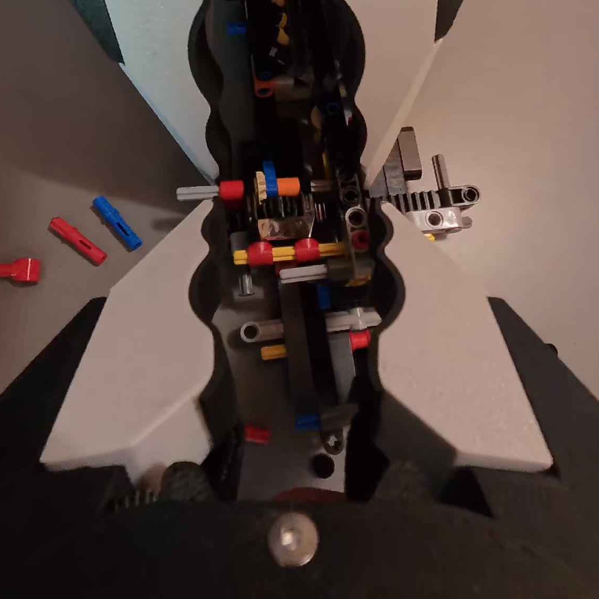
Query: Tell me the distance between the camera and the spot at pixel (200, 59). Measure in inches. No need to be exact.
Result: 4
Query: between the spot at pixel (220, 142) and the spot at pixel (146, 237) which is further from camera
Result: spot at pixel (146, 237)
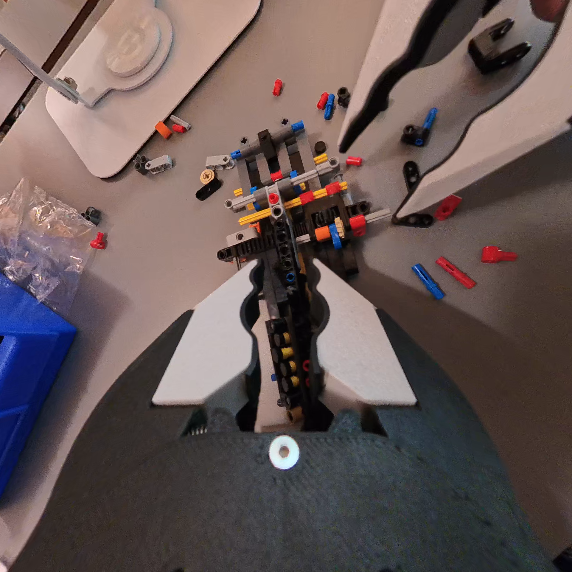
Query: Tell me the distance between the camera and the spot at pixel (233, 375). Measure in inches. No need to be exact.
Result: 3
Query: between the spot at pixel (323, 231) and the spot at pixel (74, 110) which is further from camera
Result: spot at pixel (74, 110)
